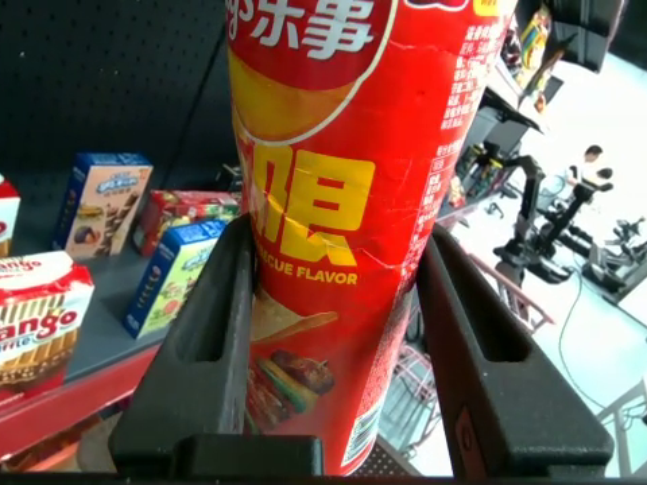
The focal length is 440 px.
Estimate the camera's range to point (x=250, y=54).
Approximately 3.2 inches
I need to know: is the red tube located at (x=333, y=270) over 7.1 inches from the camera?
No
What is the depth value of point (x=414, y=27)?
Approximately 2.8 inches
